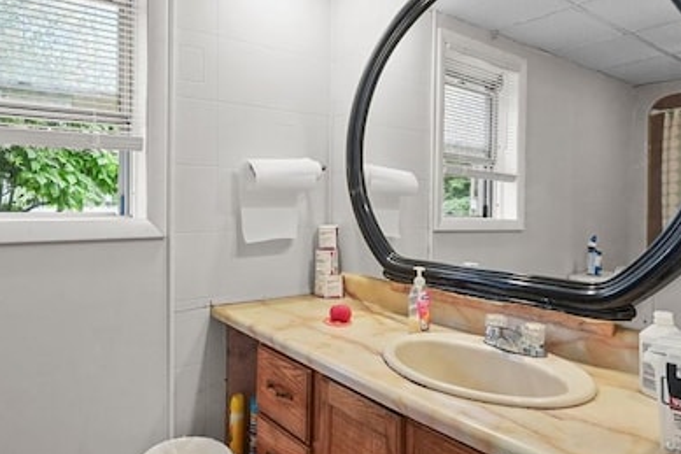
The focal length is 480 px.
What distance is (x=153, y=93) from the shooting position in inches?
62.0

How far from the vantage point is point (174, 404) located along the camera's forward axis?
169 centimetres

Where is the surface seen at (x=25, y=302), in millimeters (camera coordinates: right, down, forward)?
(-974, 232, 1368)

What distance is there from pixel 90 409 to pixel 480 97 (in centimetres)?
160

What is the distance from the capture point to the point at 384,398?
109 centimetres

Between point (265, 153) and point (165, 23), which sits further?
point (265, 153)

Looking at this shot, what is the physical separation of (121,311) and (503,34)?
4.90 ft

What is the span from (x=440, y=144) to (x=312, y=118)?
23.9 inches

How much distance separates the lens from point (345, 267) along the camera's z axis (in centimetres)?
202

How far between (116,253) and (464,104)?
1.24m

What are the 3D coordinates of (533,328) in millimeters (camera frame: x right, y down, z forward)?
(486, 259, 1341)

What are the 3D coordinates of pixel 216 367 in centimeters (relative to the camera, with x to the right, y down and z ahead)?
(-48, 53, 179)

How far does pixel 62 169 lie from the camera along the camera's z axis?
1574 millimetres

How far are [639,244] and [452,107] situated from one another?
0.66 m

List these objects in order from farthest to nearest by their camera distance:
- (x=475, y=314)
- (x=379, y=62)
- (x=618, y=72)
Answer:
1. (x=379, y=62)
2. (x=475, y=314)
3. (x=618, y=72)

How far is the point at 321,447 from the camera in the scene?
1.30 metres

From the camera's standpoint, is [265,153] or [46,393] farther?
[265,153]

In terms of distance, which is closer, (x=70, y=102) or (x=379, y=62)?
(x=70, y=102)

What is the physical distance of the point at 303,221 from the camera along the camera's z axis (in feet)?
6.59

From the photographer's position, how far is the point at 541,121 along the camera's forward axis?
1426 millimetres

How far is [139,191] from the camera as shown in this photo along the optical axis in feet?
5.29

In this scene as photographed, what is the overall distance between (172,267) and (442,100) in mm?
1088

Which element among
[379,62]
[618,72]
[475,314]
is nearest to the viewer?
[618,72]
